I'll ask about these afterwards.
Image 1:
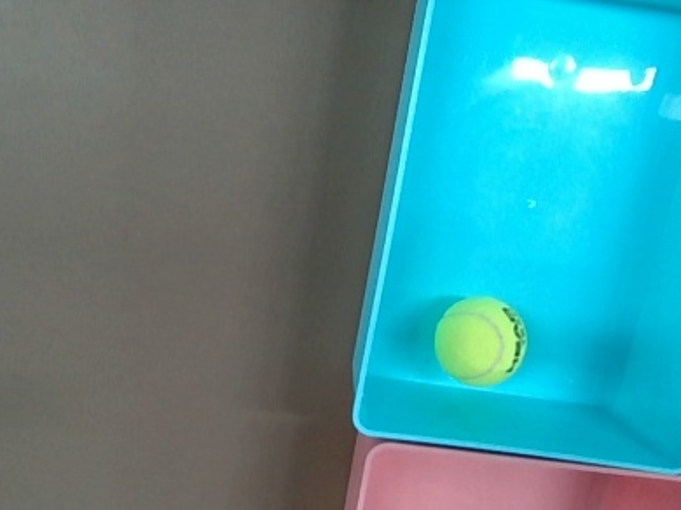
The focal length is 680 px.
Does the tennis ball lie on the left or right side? Right
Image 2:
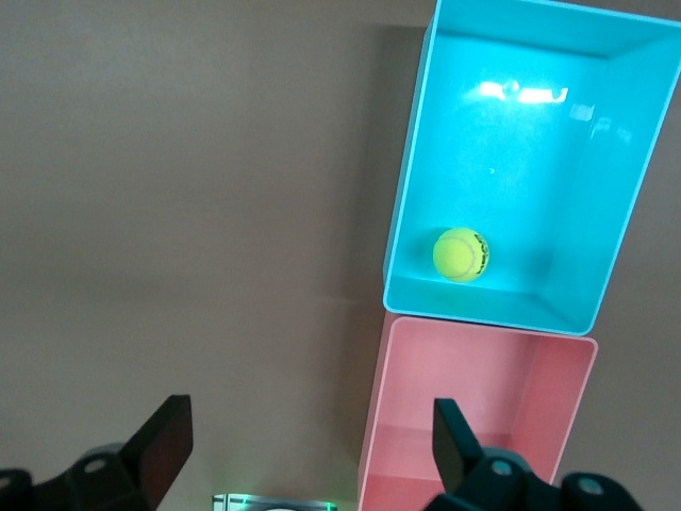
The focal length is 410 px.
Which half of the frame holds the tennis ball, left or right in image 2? Right
